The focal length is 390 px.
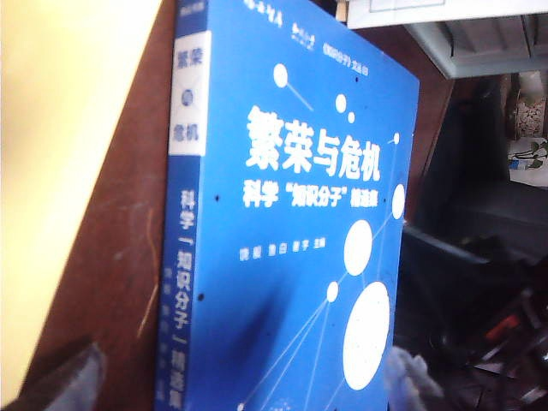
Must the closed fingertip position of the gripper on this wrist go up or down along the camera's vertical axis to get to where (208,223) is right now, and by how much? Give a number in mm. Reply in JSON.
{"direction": "up", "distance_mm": 33}

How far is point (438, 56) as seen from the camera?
30.8 centimetres

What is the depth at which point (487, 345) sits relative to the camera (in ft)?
0.79

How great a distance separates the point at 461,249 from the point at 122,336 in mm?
219

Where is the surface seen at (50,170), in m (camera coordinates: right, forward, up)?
(-0.050, 0.084, 0.008)

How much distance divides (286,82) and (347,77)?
0.04 m

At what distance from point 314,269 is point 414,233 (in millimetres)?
135

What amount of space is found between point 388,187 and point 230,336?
128mm

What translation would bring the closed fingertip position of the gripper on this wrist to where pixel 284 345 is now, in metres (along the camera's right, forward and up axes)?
(0.011, 0.052, -0.015)

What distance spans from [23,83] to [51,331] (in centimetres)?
6.0

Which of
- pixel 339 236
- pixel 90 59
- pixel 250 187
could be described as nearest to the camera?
pixel 90 59

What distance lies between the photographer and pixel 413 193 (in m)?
0.30

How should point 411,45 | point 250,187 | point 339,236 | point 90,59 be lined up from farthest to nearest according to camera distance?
point 411,45 > point 339,236 > point 250,187 > point 90,59

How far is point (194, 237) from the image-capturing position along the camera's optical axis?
0.11 meters

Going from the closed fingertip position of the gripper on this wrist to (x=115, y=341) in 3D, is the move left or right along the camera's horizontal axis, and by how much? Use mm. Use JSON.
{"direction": "left", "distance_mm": 39}

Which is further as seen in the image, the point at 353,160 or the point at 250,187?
the point at 353,160

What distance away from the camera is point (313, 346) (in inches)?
6.48

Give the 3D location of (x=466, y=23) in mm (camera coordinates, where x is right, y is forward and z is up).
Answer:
(133, 281, 132)

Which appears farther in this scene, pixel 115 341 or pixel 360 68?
pixel 360 68

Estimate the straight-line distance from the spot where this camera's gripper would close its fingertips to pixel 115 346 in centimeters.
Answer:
4.2

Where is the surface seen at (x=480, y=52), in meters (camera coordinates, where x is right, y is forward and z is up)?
(0.165, 0.324, 0.128)

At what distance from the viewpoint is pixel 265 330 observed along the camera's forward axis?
0.451 feet

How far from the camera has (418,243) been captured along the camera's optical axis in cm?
26.9

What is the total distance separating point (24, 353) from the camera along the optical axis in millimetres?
82

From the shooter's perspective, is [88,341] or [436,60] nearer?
[88,341]

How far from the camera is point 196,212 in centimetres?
10.9

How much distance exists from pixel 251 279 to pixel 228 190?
0.03m
